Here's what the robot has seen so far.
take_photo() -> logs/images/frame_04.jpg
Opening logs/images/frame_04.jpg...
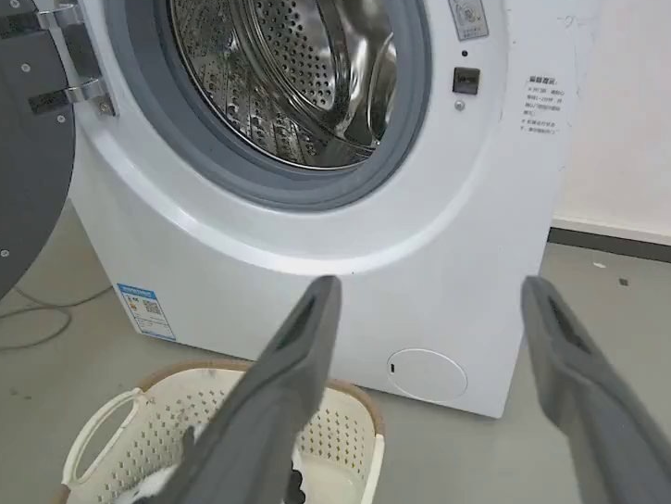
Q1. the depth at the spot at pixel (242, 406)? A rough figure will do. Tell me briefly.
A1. Maybe 8 cm.

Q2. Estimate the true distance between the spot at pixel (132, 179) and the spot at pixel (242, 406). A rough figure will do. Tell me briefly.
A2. My estimate is 59 cm.

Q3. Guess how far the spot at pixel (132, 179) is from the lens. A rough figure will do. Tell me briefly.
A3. That's 61 cm.

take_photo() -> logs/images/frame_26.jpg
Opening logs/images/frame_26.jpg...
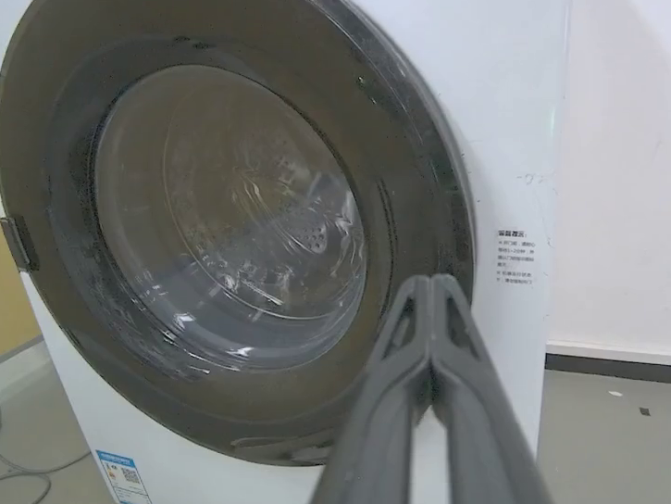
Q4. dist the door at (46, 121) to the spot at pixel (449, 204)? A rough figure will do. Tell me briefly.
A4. Approximately 38 cm.

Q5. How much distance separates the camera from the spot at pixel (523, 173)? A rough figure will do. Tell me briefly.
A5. Its depth is about 32 cm.

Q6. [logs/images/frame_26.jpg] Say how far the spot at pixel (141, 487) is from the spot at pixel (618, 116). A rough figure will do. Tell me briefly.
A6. About 95 cm, straight-line.

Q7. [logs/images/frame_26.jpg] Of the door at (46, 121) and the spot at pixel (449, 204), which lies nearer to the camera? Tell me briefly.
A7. The spot at pixel (449, 204) is nearer the lens.

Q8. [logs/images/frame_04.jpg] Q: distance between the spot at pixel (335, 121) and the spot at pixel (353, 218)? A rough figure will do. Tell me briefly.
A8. Estimated: 42 cm.

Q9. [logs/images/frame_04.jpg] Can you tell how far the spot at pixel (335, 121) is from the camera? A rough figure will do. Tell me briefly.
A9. The depth is 89 cm.

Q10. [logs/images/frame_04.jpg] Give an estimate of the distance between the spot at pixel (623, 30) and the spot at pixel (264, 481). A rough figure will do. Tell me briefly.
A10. Roughly 90 cm in a straight line.

